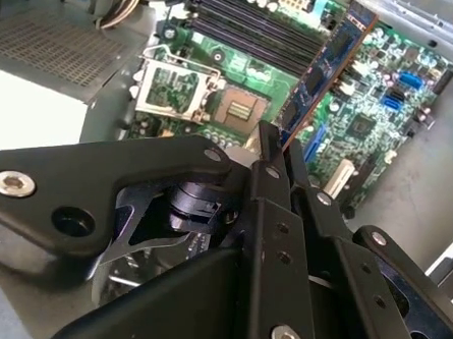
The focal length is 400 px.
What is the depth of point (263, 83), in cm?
35.6
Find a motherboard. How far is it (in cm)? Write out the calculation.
Pixel: (243, 40)
Endpoints: (162, 31), (415, 132)
Apparent size = sqrt((415 - 162)^2 + (132 - 31)^2) = 272 px
Actual size ≈ 24.3 cm
Depth = focal length * actual size / apparent size = 400 * 24.3 / 272 = 35.7 cm
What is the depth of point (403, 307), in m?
0.101
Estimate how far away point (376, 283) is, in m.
0.087
